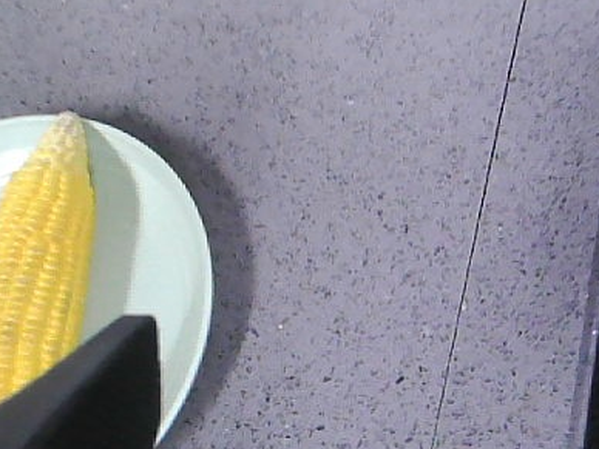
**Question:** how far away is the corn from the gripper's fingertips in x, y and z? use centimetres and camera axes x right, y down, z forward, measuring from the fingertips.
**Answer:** -14.9, 2.2, 19.8

